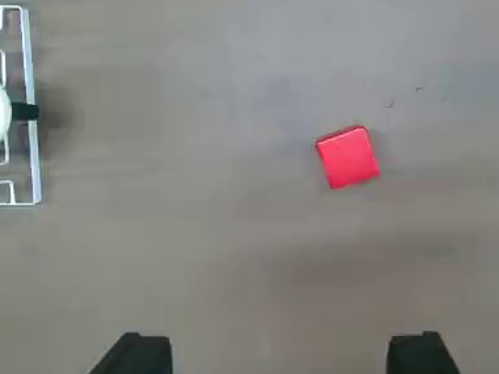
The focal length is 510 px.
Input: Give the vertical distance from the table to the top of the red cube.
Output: ~95 millimetres
